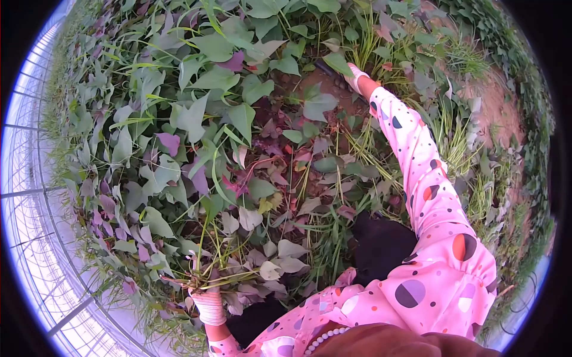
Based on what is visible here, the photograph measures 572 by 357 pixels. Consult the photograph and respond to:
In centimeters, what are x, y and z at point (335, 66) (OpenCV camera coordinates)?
(13.3, -27.5, 38.2)

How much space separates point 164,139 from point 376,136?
60.2 centimetres

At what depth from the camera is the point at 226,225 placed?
578 mm

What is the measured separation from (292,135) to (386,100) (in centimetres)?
23.0

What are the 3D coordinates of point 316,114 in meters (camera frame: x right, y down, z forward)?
(0.068, -0.125, 0.353)

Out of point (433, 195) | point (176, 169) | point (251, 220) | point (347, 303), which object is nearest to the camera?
point (347, 303)

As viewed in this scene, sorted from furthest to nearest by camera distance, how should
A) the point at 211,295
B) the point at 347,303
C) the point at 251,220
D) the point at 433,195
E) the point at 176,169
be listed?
the point at 251,220 > the point at 176,169 > the point at 211,295 > the point at 433,195 > the point at 347,303

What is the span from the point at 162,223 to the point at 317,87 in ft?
1.634

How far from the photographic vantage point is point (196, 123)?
327 millimetres

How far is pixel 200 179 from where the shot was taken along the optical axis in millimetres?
375

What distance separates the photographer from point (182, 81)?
342mm

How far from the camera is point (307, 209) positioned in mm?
568

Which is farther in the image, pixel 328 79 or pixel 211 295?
pixel 328 79

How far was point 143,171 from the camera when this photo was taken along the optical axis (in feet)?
1.250

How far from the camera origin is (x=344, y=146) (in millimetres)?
566

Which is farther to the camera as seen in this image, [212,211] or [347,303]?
[212,211]

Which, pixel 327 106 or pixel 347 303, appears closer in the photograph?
pixel 347 303

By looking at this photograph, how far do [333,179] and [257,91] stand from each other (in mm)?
359

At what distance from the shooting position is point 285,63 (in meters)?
0.354

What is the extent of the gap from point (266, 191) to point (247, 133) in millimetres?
145

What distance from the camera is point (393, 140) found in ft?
1.041

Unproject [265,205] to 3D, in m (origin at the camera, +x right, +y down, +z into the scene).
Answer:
(-0.042, 0.072, 0.455)

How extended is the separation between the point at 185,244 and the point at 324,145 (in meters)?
0.464
